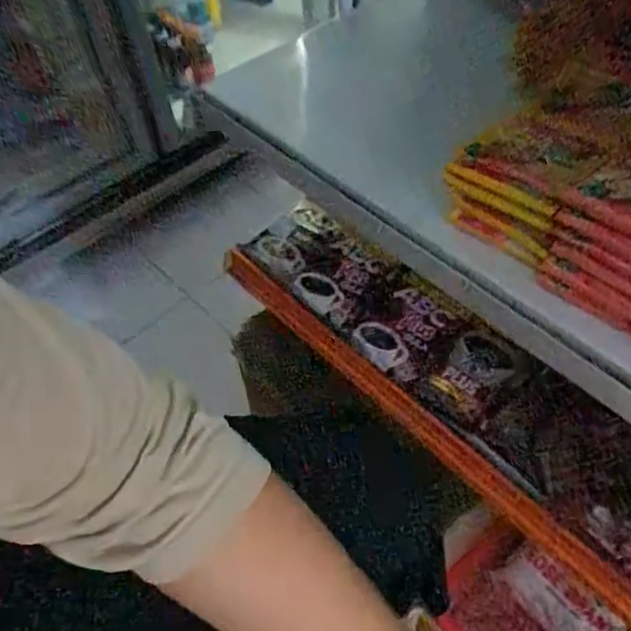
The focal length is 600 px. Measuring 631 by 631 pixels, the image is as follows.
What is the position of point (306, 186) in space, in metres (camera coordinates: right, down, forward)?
(-0.007, -0.097, 0.449)

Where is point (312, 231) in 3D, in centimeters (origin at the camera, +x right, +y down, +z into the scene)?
(-0.4, -9.2, 65.8)

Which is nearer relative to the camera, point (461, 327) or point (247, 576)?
point (247, 576)

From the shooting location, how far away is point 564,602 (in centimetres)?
69.0

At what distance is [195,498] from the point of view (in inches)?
12.83

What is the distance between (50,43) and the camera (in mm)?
599

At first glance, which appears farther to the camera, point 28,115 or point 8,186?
point 8,186

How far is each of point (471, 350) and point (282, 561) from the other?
290 millimetres

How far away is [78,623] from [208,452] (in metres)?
0.222

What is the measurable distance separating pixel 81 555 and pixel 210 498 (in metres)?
0.076

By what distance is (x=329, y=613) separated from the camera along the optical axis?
0.323 m

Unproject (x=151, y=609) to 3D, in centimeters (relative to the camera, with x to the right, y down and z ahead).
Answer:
(-12.7, 22.8, 46.3)

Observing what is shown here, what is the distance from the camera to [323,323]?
23.27 inches

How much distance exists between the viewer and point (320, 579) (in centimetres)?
33.1

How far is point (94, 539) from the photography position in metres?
0.321

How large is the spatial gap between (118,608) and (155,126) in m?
0.475

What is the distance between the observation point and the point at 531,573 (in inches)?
27.64

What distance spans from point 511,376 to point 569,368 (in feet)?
0.529

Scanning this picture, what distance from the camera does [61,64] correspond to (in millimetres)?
641

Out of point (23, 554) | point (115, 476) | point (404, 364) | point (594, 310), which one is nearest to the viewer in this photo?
point (115, 476)

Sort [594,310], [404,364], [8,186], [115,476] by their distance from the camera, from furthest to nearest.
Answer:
1. [8,186]
2. [404,364]
3. [594,310]
4. [115,476]

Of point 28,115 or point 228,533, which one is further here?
point 28,115

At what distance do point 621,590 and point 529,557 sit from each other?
25.7cm
